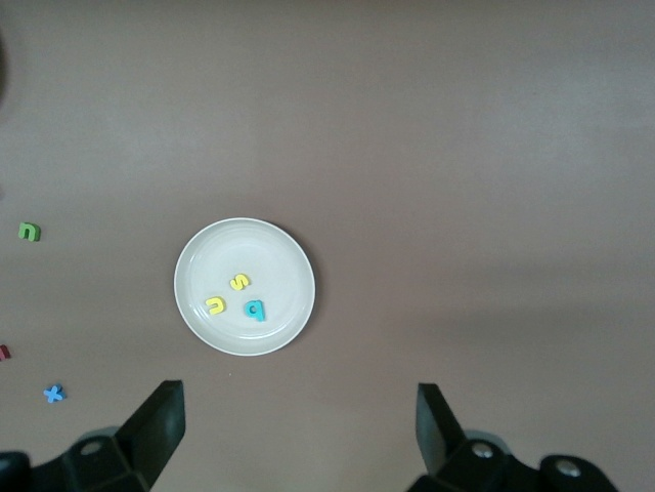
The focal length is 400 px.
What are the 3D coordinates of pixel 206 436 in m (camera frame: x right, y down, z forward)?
(-0.194, 0.294, 0.615)

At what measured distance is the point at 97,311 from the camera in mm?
591

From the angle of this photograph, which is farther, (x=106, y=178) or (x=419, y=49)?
(x=106, y=178)

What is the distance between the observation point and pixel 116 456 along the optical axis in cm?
10.5

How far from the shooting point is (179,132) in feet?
1.80

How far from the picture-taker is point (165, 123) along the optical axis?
1.793 feet

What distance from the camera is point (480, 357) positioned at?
1.895 ft

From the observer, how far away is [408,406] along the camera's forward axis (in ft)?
1.95

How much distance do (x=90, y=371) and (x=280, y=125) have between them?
18.62 inches

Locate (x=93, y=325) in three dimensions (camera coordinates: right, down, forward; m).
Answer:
(-0.358, 0.117, 0.594)

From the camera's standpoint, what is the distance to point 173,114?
1.786 ft

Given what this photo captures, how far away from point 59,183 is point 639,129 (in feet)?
2.64

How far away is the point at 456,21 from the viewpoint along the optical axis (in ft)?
1.69

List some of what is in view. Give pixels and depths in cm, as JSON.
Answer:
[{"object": "beige plate", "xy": [281, 257], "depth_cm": 56.1}]

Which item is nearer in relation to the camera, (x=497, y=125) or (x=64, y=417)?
(x=497, y=125)

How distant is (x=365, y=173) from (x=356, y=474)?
1.508 feet

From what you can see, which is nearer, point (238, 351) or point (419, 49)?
point (419, 49)

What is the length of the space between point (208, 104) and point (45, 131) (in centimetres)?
23.8
